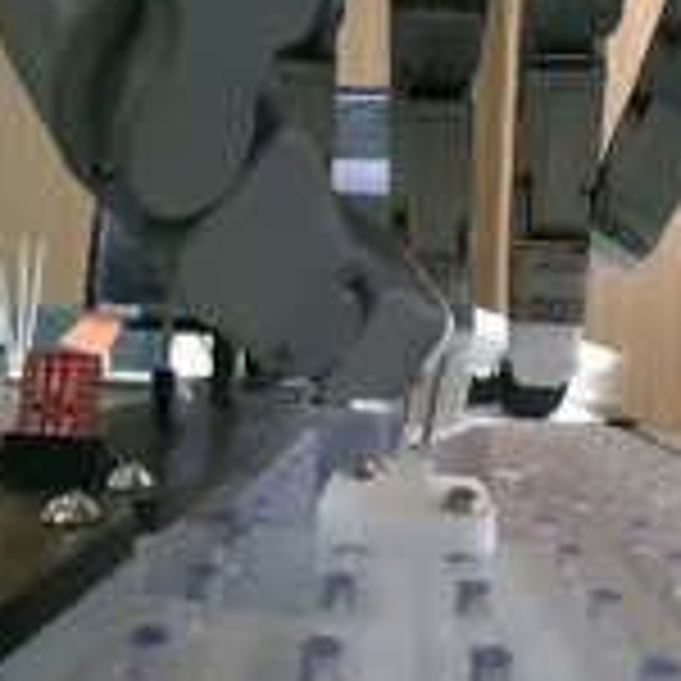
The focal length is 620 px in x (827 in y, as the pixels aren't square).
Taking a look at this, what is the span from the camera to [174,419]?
241 mm

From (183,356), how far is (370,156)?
69.7 cm

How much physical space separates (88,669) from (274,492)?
0.095 m

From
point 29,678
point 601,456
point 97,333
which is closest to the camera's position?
point 29,678

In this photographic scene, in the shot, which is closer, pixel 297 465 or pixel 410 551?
pixel 410 551

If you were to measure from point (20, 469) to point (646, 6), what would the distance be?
3.030 meters

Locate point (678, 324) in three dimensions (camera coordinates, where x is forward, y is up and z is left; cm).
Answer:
(246.1, 5.3, -141.1)

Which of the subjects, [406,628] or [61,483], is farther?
[61,483]

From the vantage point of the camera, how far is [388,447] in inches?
9.98

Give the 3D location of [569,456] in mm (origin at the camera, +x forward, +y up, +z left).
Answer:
(251, -37, -96)

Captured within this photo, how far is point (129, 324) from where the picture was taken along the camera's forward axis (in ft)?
3.605

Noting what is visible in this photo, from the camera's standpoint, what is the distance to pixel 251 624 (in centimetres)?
9.8

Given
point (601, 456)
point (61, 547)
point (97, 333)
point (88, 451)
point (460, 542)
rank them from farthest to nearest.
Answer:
point (97, 333) → point (601, 456) → point (88, 451) → point (460, 542) → point (61, 547)

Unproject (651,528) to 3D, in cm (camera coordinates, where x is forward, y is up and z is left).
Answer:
(15.3, -3.7, -8.1)

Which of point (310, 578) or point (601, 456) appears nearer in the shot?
point (310, 578)

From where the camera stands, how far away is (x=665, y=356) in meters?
2.459

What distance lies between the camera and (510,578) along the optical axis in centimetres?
11.8

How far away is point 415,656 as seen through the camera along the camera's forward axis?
0.089 m

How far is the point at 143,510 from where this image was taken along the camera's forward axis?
5.30 inches

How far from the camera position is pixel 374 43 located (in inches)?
111.39

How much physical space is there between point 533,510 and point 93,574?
11.2cm

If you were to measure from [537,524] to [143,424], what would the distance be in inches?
5.56
